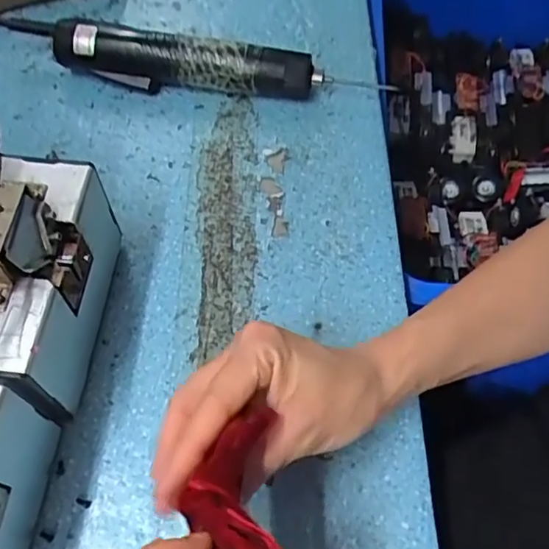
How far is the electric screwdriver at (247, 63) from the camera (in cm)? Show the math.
Edges: (54, 42), (397, 92)
True size across the line of sight ≈ 26.4 cm
Size in the image = √((397 − 54)² + (92 − 42)²) = 347 px
Focal length ≈ 590 px
Depth = focal length × true size / size in the image = 590 × 26.4 / 347 = 44.9 cm
